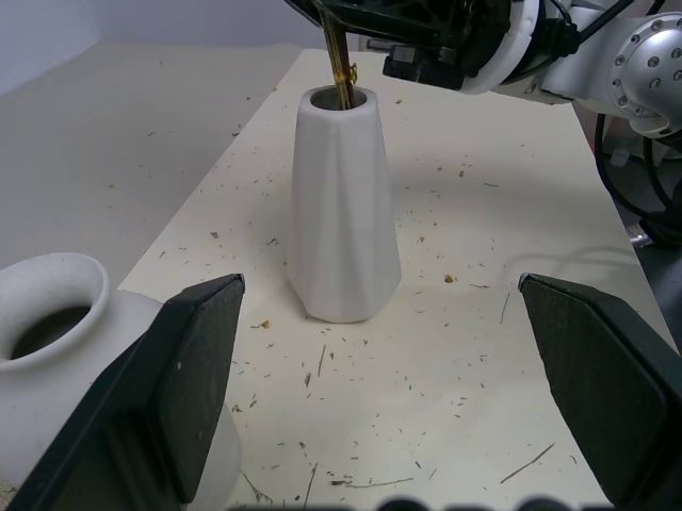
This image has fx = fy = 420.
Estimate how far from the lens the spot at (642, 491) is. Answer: about 65 mm
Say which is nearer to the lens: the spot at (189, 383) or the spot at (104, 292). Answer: the spot at (189, 383)
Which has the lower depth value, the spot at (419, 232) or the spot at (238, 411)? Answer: the spot at (238, 411)
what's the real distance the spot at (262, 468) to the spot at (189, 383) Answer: about 179 mm
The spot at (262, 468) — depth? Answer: about 223 mm
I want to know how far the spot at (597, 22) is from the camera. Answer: about 235 mm
